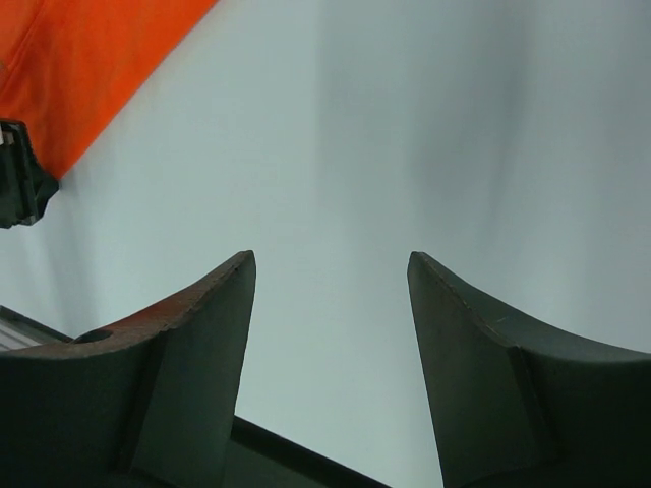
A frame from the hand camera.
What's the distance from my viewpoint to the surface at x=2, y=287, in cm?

about 55.8 centimetres

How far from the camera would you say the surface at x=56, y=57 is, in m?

about 0.387 metres

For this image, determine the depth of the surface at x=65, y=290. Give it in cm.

about 48.1 centimetres

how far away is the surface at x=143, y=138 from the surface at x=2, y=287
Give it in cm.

about 38.8 centimetres

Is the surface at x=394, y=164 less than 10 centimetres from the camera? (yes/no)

no

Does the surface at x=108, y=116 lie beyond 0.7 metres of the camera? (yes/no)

no

